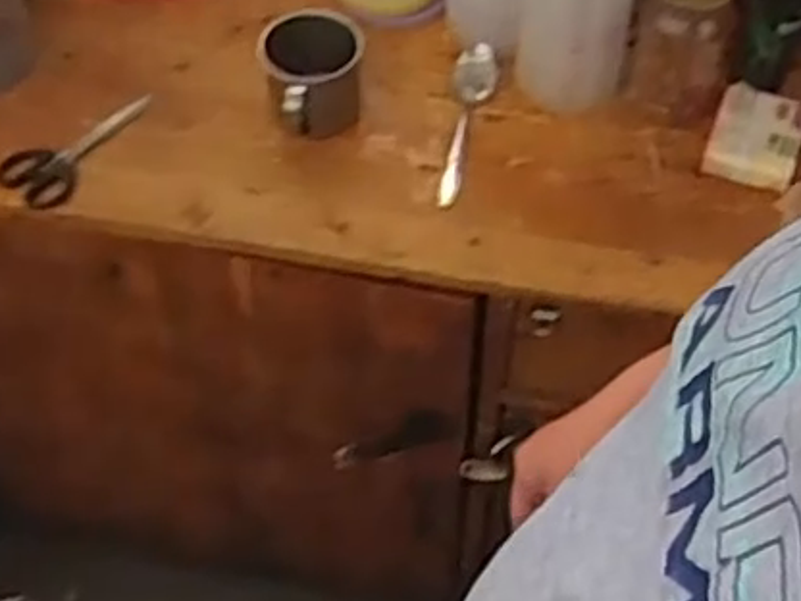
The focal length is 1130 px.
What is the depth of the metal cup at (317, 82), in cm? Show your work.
Edges: (310, 9), (310, 139)
True span across the line of sight ≈ 11.1 cm
Span in the image = 139 - 9 = 130 px
Depth = focal length * true span / span in the image = 1130 * 11.1 / 130 = 96.5 cm
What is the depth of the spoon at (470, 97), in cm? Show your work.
Edges: (476, 44), (453, 206)
True span across the line of sight ≈ 14.0 cm
Span in the image = sqrt((476 - 453)^2 + (206 - 44)^2) = 164 px
Depth = focal length * true span / span in the image = 1130 * 14.0 / 164 = 96.5 cm
